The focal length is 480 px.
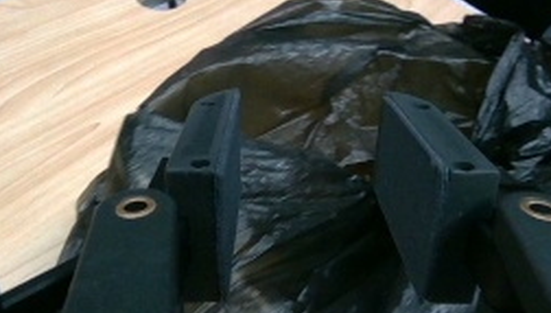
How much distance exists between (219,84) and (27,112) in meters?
0.23

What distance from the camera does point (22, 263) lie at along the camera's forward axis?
0.28 meters

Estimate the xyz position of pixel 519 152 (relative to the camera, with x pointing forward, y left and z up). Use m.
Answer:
(0.179, -0.091, 0.002)

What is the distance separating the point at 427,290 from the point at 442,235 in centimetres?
1.1

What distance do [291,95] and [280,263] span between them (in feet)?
0.22

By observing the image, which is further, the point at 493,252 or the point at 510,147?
the point at 510,147

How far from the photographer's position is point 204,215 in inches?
3.09

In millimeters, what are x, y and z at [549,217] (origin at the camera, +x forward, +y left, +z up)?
(71, -40, -9)

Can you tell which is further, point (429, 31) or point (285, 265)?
point (429, 31)

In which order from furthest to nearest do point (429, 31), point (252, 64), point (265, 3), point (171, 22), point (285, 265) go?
point (265, 3) > point (171, 22) > point (429, 31) > point (252, 64) > point (285, 265)

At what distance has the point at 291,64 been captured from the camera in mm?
194

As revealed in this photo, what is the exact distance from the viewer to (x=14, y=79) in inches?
14.43

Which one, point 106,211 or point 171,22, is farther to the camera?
point 171,22

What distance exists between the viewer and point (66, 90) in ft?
1.20

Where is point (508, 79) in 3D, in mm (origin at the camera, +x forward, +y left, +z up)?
(190, -94, 31)

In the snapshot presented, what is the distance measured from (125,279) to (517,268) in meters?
0.05

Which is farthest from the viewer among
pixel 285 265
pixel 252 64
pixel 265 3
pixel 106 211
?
pixel 265 3

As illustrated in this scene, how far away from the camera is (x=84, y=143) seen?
338mm

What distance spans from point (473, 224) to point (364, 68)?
13.0cm

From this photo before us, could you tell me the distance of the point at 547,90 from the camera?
7.44 inches

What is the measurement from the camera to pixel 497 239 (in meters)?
0.07

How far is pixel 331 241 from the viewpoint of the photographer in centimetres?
16.8

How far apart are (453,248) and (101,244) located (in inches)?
2.18
